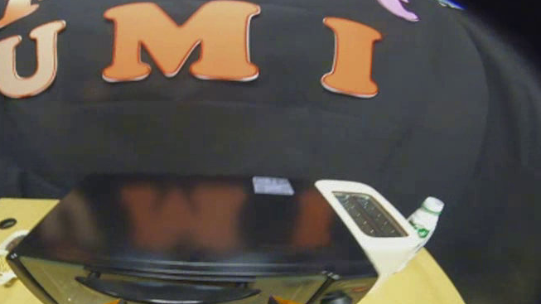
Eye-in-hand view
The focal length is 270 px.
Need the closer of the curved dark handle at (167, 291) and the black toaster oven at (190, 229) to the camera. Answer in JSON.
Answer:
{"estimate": "curved dark handle"}
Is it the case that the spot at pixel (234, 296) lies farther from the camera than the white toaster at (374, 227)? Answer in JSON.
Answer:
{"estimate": false}
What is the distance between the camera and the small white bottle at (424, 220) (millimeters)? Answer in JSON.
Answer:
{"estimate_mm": 442}
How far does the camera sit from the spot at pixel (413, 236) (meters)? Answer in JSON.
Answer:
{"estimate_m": 0.385}
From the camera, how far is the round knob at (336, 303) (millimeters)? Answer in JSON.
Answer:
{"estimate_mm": 219}
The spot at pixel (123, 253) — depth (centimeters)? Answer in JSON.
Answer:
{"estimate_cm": 20.0}
